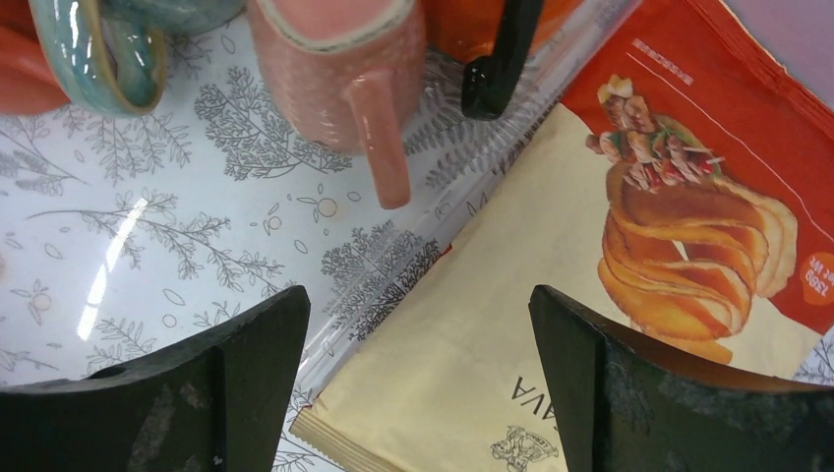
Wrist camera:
[request] A robot computes the horizontal offset from the pink mug near x=339, y=48 to the teal mug near x=123, y=93 in image pixels, with x increasing rightward. Is that offset positive or negative?
[reply] Negative.
[request] From the camera's view, which side of the pink mug near x=339, y=48 should you push, right or left, to slide it toward the orange mug near x=32, y=95?
[reply] Right.
[request] Is the gripper's right side, from the camera's view, the side facing the teal mug near x=123, y=93?
[reply] No.
[request] Consider two claims. First: the pink mug near x=339, y=48 is farther from the lens than the orange mug near x=32, y=95. Second: the orange mug near x=32, y=95 is farther from the lens than the pink mug near x=339, y=48. Which one is wrong, the first claim or the second claim?
[reply] The first claim.
